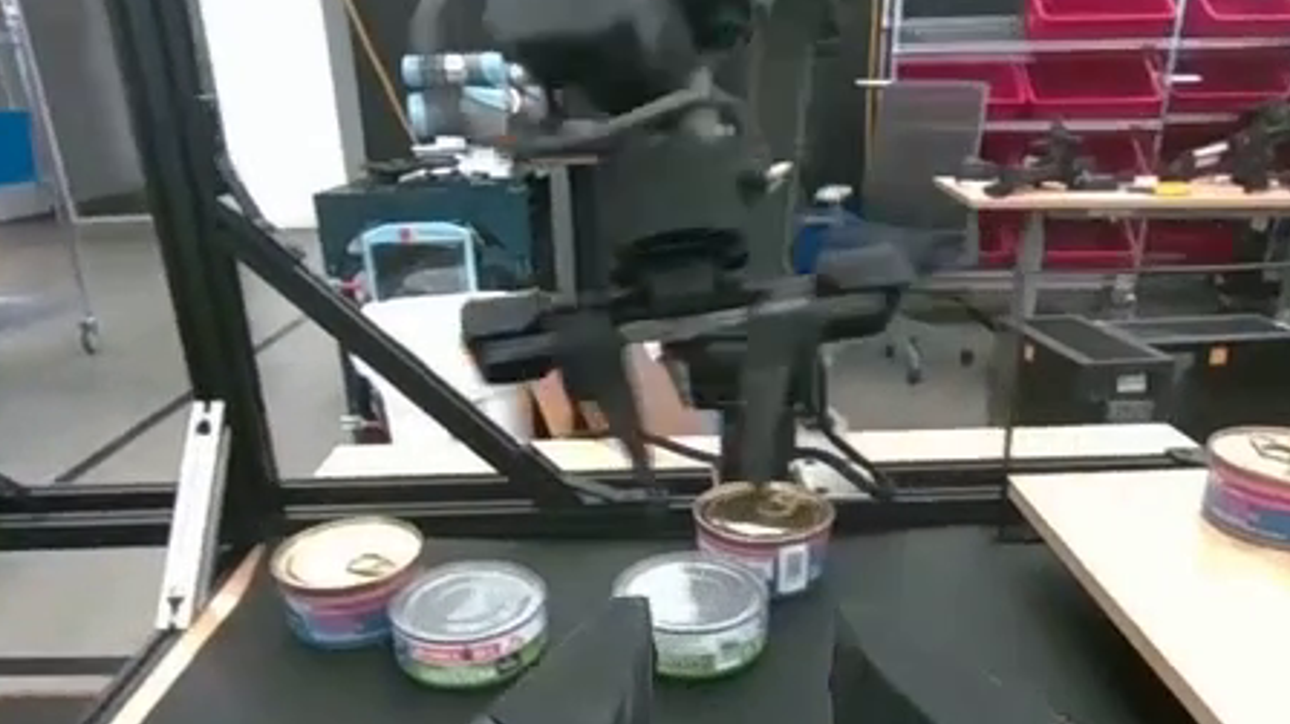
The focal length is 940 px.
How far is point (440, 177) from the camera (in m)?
2.768
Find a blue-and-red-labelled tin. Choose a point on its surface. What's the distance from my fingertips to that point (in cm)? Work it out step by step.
Where the fingertips would meet: at (757, 632), depth ≈ 10.9 cm
Blue-and-red-labelled tin: at (344, 566), depth ≈ 53.4 cm
Forward = object depth − fingertip depth = 53.4 − 10.9 = 42.5 cm
Right of the fingertips ≈ -19.4 cm
Down from the fingertips ≈ 3.5 cm
Straight-line distance = √(forward² + right² + down²) = √(42.5² + (-19.4)² + 3.5²) = 46.8 cm
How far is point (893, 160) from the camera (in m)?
3.476
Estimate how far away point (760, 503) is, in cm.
59.7
